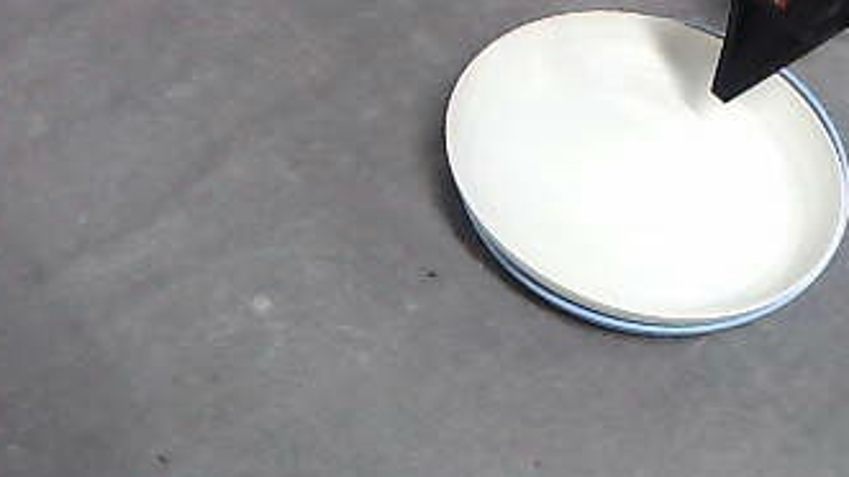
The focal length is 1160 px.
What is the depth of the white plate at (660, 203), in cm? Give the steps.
Actual span ≈ 20.2 cm
Opposite edges: (461, 82), (823, 263)
Span in pixels = √((823 - 461)² + (263 - 82)²) = 405 px
Distance = focal length · actual span / span in pixels = 1160 · 20.2 / 405 = 57.9 cm
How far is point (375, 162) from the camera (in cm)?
58.9
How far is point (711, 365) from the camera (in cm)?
55.0
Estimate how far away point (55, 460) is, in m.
0.489
